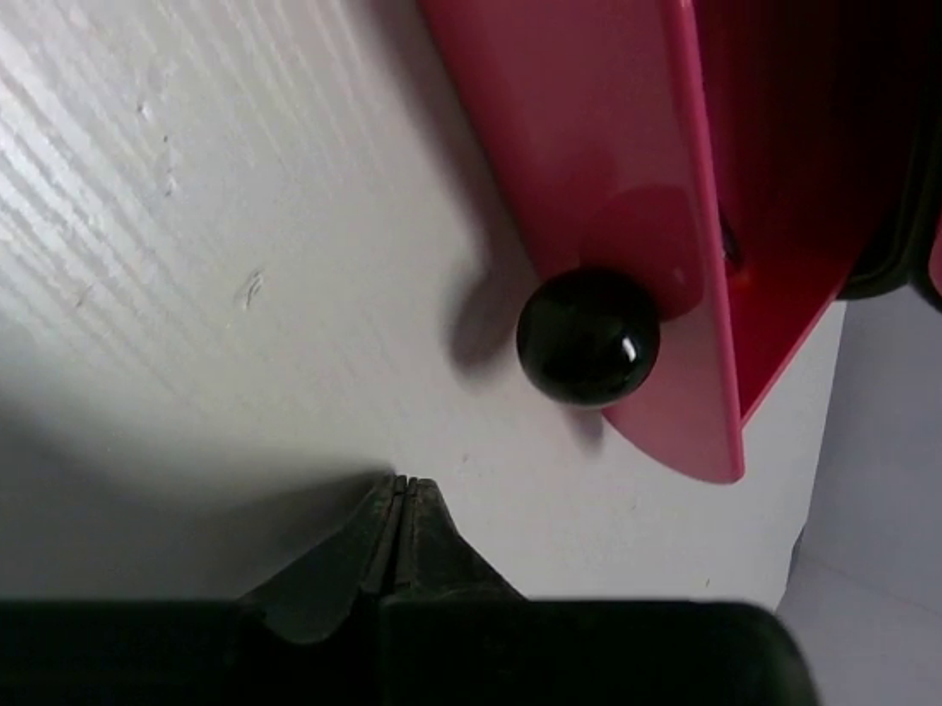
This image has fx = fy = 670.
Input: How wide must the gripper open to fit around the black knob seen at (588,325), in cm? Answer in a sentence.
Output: A gripper closing on the black knob seen at (588,325) needs an opening of about 3.0 cm.
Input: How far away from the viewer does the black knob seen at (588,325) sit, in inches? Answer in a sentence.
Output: The black knob seen at (588,325) appears at a camera distance of 5.4 in.
